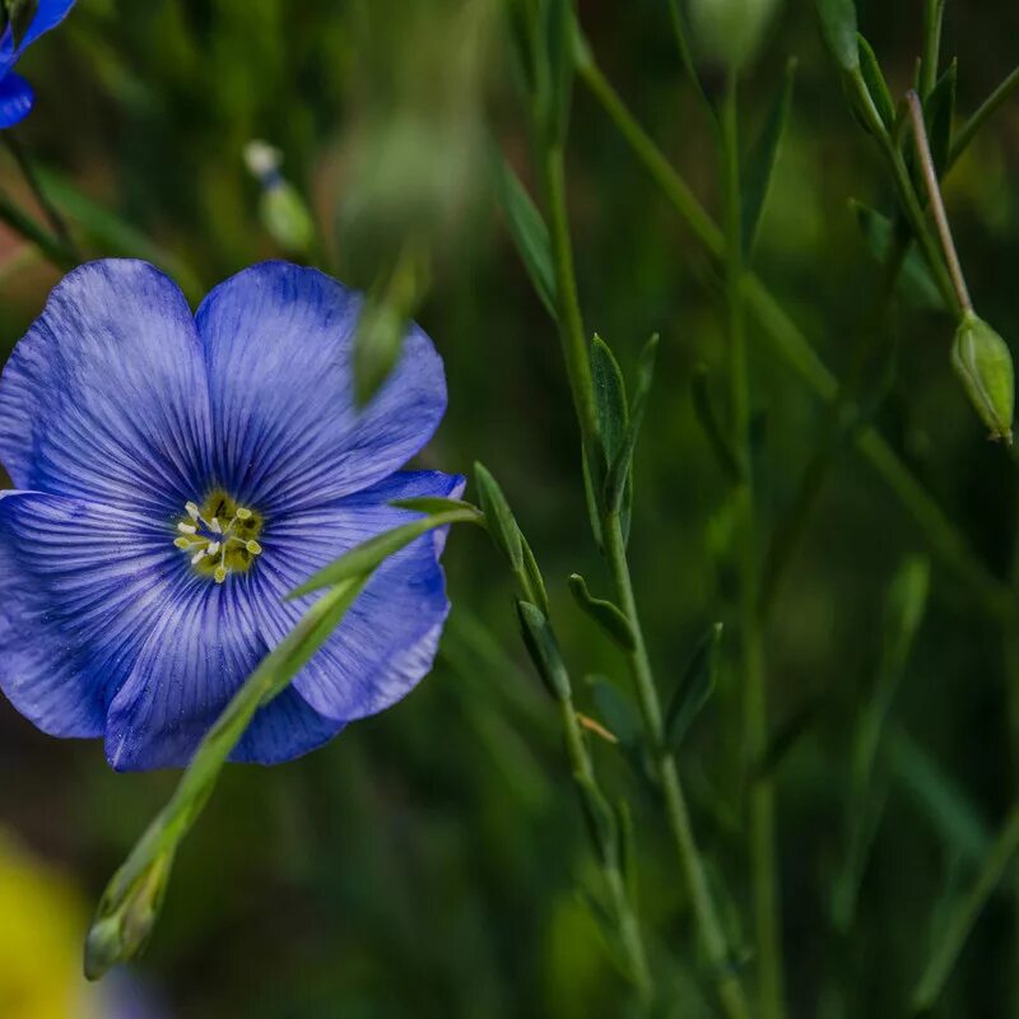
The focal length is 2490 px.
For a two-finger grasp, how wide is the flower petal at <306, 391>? Approximately 0.6 inches.
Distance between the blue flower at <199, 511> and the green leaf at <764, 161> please I get 1.8 inches.
